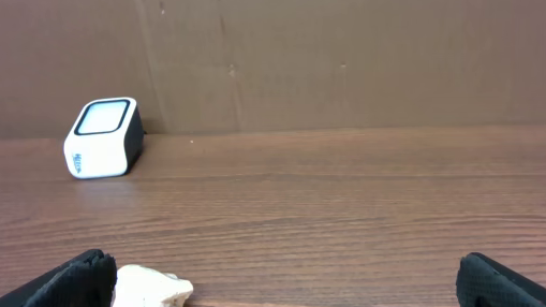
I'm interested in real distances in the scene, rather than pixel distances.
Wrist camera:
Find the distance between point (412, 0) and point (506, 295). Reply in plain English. distance from point (412, 0) to point (506, 295) is roughly 53.5 centimetres
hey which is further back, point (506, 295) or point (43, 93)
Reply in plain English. Depth comparison of point (506, 295) and point (43, 93): the farther is point (43, 93).
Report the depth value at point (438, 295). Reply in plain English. Point (438, 295) sits 29.2 centimetres from the camera.
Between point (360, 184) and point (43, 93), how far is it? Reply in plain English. The vector from point (43, 93) to point (360, 184) has a length of 61.8 centimetres.
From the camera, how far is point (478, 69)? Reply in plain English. From where the picture was taken, point (478, 69) is about 53.9 centimetres away.
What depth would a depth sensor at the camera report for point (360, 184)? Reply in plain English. From the lens, point (360, 184) is about 45.3 centimetres away.
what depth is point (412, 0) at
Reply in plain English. Seen from the camera, point (412, 0) lies at a depth of 50.9 centimetres.
